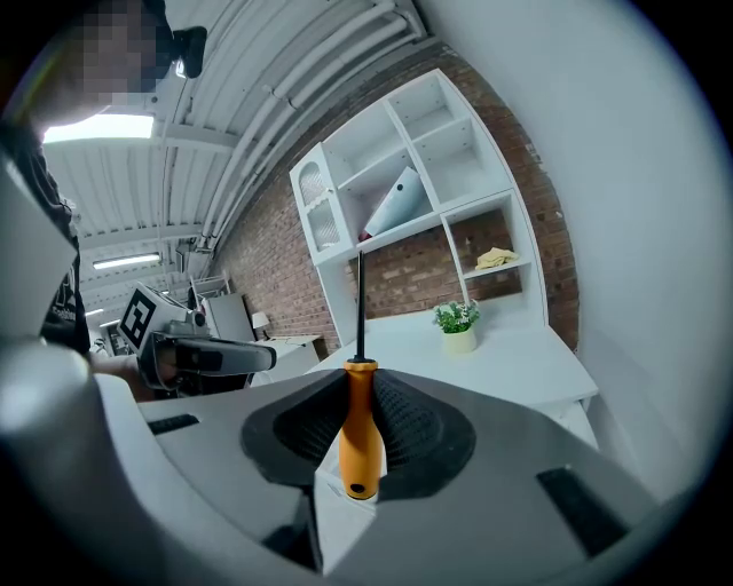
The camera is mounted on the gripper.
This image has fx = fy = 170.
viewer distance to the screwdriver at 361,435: 0.10 metres
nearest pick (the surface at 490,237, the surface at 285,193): the surface at 490,237
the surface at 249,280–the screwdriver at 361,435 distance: 2.69 metres
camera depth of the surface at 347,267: 1.25 metres
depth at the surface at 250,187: 1.62 metres
